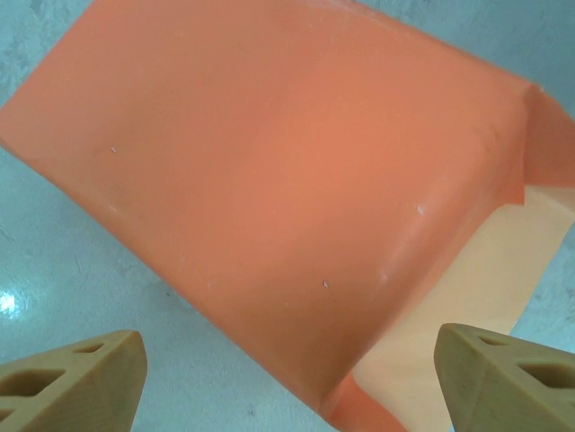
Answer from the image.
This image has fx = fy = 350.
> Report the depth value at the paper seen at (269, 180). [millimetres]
approx. 139mm
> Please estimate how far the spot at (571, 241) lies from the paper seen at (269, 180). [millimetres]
approx. 172mm
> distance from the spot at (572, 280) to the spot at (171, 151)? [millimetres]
approx. 213mm
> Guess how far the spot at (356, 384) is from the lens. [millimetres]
approx. 184mm
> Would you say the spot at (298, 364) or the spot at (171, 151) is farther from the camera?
the spot at (171, 151)
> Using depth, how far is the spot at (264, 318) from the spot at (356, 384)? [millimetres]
approx. 89mm
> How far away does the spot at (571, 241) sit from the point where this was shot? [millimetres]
approx. 188mm
